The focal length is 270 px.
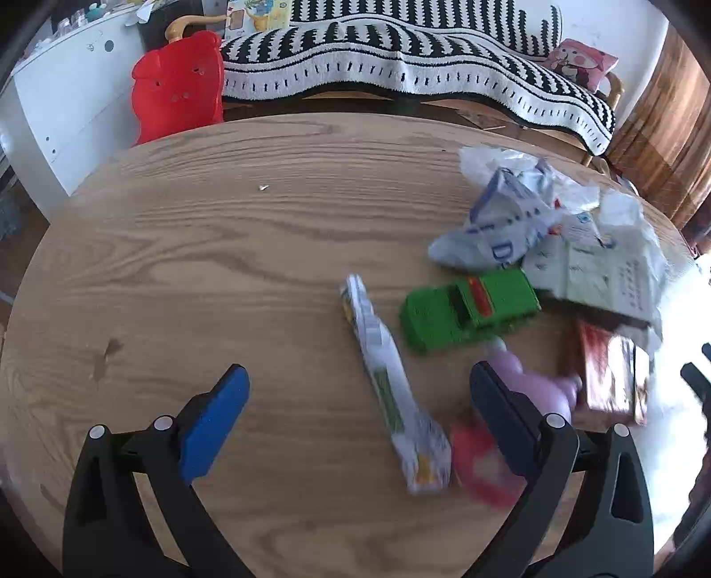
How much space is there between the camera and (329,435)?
115mm

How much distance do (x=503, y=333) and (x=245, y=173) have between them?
0.227 m

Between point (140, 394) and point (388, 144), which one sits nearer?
point (140, 394)

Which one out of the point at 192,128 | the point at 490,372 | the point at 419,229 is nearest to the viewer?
the point at 490,372

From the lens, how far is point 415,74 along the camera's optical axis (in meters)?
0.562

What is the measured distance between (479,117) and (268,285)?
5.094 ft

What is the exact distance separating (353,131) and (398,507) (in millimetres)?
295

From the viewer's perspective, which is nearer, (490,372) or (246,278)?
(490,372)

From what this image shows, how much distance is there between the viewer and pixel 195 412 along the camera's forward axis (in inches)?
2.76

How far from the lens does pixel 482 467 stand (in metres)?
0.086

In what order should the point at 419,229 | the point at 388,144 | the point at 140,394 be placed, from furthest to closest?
the point at 388,144
the point at 419,229
the point at 140,394

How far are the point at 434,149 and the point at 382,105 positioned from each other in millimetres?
601

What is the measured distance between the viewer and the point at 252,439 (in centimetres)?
11.1

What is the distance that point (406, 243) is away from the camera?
171mm

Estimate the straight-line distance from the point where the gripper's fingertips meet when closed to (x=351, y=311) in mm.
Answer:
25

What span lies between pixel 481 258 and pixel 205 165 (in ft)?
0.811

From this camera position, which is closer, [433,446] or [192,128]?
[433,446]

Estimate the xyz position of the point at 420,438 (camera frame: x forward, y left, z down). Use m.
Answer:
(0.107, -0.029, 0.067)

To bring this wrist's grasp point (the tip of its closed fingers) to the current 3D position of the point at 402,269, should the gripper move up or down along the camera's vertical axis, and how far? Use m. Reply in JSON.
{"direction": "up", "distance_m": 0.047}

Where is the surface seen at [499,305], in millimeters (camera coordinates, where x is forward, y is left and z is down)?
(124, -72, 8)

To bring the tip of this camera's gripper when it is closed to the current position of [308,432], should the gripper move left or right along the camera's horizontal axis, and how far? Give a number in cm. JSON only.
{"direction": "left", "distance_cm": 2.3}

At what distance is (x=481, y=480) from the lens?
8.4cm

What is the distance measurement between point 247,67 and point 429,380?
84.1 cm

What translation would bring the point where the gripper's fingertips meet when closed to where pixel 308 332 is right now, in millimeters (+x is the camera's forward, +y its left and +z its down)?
(10, 25, -12)

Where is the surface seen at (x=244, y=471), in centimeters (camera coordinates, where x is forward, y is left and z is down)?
(10.2, 5.5, 8.9)

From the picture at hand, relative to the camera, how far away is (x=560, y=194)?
18.4 centimetres

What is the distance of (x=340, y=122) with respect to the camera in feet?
0.808
